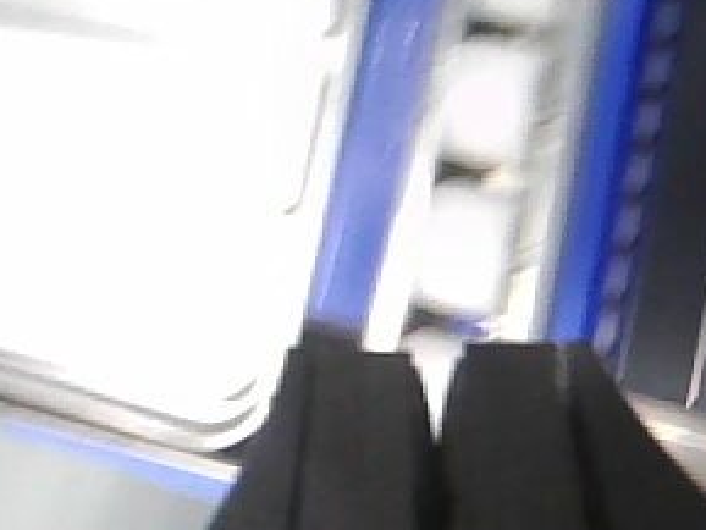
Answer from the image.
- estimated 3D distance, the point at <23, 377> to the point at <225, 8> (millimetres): 97
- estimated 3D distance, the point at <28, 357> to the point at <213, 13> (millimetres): 90
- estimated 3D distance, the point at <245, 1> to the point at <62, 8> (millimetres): 44
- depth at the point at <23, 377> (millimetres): 288
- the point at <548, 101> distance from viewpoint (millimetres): 287
